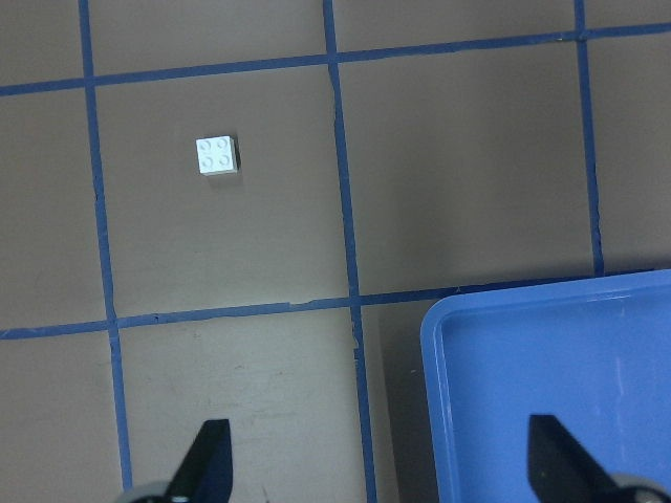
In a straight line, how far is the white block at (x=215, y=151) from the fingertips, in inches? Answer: 14.1in
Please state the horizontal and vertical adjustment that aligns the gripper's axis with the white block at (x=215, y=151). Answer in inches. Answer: 5.1in left, 4.7in up
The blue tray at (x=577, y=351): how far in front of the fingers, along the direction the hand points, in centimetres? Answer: 31.0cm
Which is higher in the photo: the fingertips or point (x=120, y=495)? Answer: the fingertips
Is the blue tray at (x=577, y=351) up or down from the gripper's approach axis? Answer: down
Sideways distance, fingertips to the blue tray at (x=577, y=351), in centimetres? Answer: 21.9cm right
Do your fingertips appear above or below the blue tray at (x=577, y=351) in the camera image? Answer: below
